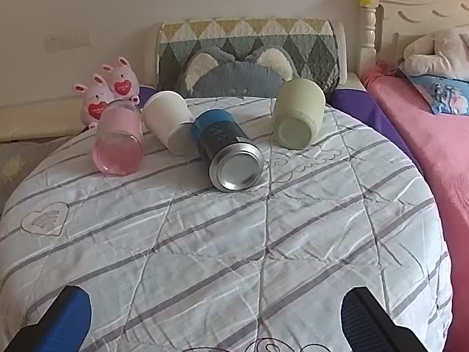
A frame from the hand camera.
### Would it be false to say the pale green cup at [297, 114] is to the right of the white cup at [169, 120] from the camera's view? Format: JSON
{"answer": "no"}

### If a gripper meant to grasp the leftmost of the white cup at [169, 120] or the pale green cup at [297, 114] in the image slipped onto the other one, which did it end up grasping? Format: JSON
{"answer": "the pale green cup"}

